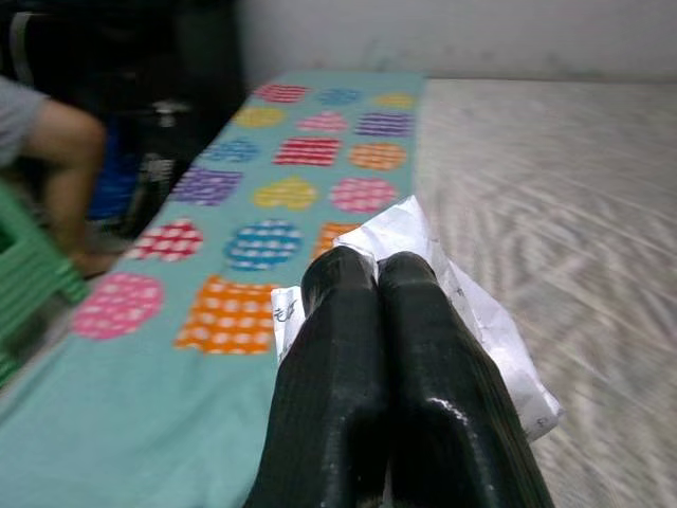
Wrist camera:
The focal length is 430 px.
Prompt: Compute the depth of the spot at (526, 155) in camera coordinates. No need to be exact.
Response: ~36 inches

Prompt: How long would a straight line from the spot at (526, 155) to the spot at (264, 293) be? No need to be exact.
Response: ~25 inches

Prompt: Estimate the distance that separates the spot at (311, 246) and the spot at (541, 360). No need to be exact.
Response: ~14 inches

